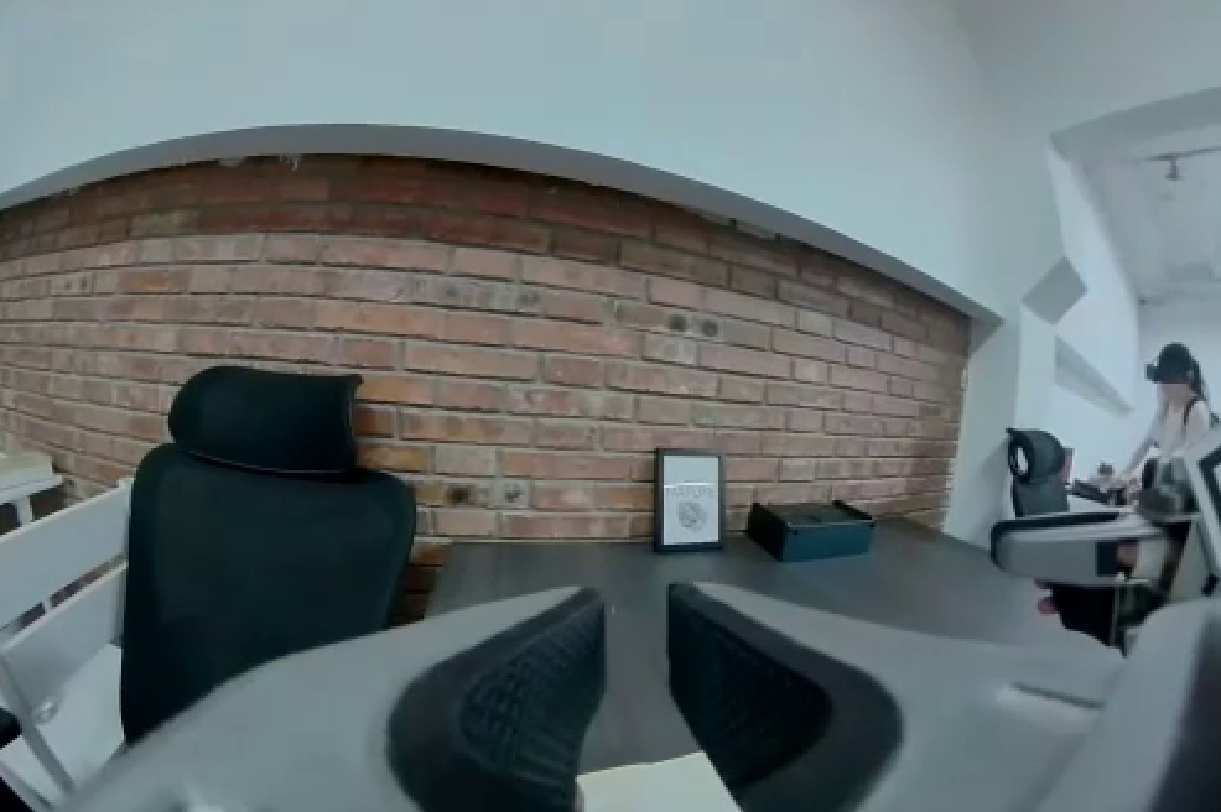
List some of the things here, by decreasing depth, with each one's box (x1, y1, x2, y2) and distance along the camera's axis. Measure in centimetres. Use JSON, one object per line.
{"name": "black framed picture", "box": [654, 448, 726, 552], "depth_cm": 73.2}
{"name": "dark green box", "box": [748, 503, 877, 562], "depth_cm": 67.6}

